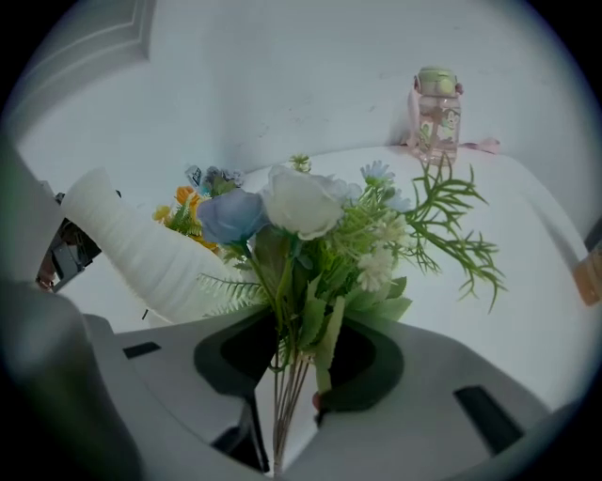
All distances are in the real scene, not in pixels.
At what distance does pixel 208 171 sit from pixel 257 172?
0.19m

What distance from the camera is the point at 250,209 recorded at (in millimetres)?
83

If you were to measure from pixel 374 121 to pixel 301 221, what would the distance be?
1.342ft

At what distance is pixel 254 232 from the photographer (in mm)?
85

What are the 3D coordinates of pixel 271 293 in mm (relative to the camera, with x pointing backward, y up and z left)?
(-88, -36, 20)

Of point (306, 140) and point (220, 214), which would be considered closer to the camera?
point (220, 214)

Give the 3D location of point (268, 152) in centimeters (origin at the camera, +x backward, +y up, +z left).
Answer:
(-47.8, 31.9, 12.7)

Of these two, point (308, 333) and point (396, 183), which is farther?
point (396, 183)

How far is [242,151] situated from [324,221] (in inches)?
23.86

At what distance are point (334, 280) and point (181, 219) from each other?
0.24 meters

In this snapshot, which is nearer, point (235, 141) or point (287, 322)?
point (287, 322)

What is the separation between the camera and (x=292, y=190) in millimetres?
82

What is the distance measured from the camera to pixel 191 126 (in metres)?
0.45

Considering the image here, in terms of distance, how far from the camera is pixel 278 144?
0.44 metres

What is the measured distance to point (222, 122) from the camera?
417mm

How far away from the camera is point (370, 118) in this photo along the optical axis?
28.8 centimetres

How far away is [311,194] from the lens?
8.1cm
